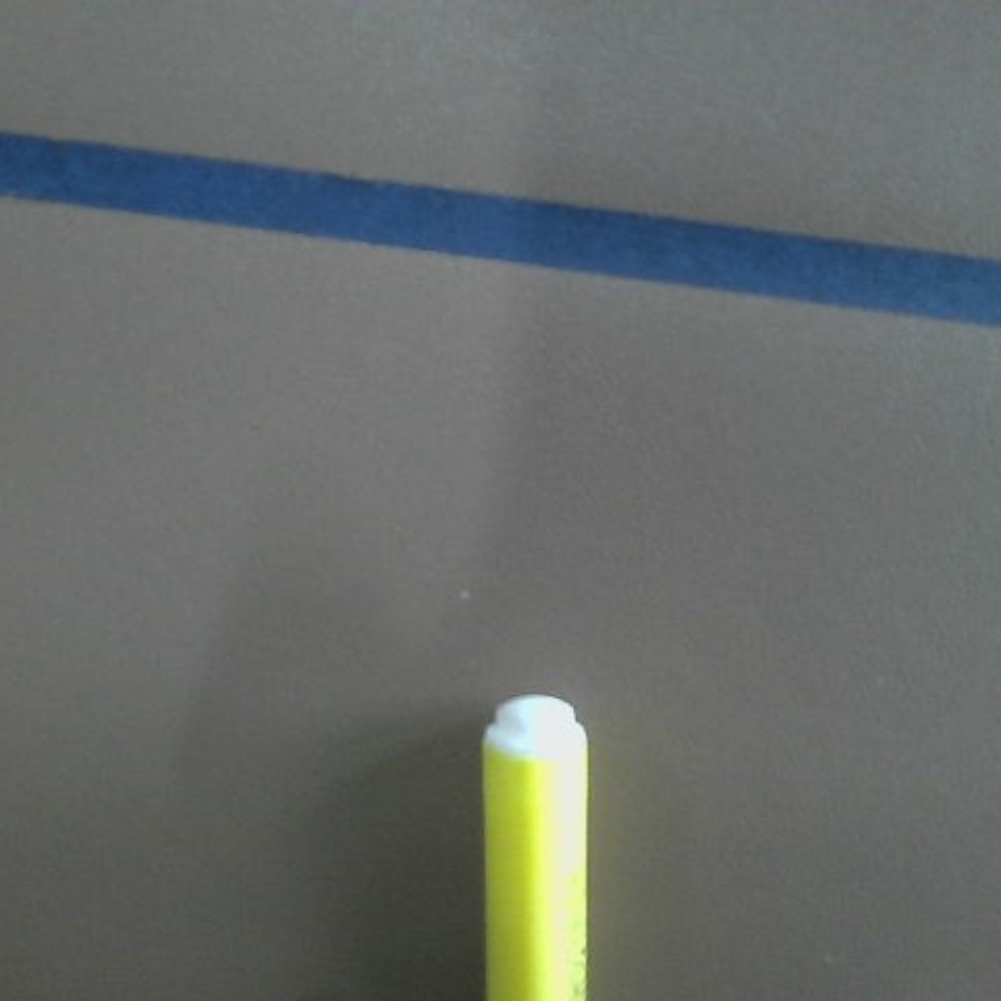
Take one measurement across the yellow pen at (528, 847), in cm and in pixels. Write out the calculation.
True size: about 1.5 cm
Edge pixels: (486, 847), (584, 847)
Size in the image = 584 - 486 = 98 px
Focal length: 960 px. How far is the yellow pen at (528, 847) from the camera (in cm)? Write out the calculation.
Distance = focal length * true size / size in the image = 960 * 1.5 / 98 = 14.7 cm
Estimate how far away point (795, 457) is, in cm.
15.6
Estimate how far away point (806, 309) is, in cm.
15.5
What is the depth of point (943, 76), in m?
0.153
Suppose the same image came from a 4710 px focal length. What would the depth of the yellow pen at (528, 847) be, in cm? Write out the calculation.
Distance = focal length * true size / size in the image = 4710 * 1.5 / 98 = 72.1 cm
